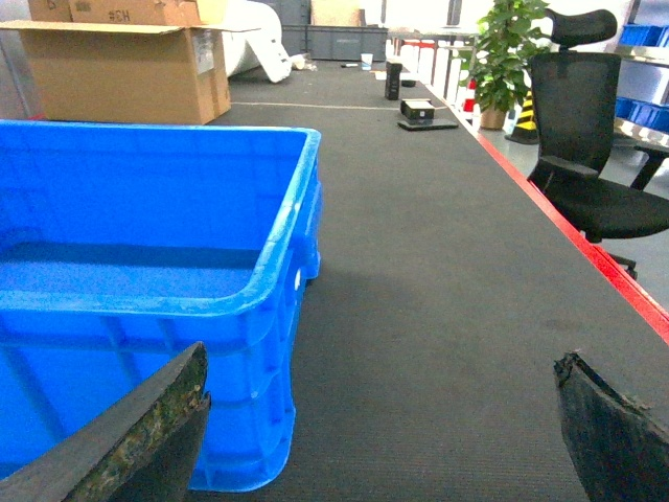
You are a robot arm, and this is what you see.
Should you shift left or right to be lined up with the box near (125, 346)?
left
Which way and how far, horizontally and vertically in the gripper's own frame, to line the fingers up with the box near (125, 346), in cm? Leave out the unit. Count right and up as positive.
[-12.1, -7.6]
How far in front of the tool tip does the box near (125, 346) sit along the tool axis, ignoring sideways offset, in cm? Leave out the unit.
8.4
